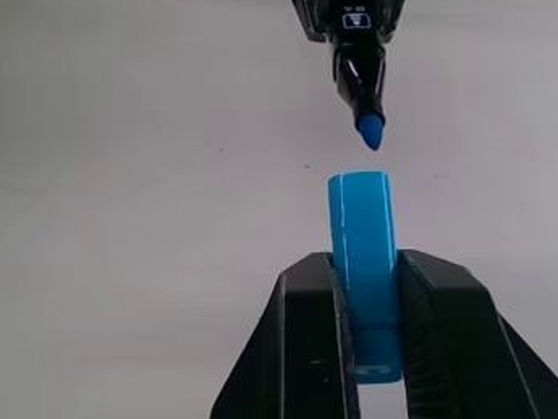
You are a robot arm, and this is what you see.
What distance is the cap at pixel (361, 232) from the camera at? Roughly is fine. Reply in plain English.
Looks like 98 millimeters.
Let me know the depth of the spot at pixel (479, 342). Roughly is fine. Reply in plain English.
Its depth is about 70 millimeters.
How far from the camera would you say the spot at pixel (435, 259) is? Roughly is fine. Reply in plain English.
About 93 millimeters.
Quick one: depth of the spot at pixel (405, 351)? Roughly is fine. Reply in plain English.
Somewhere near 88 millimeters.
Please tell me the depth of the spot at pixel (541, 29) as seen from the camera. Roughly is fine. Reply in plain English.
It's 351 millimeters away.
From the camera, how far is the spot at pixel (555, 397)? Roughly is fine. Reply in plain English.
About 66 millimeters.
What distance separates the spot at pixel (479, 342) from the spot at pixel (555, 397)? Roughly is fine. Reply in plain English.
About 9 millimeters, straight-line.
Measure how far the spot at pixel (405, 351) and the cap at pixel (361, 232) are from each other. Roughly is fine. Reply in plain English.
It comes to 20 millimeters.
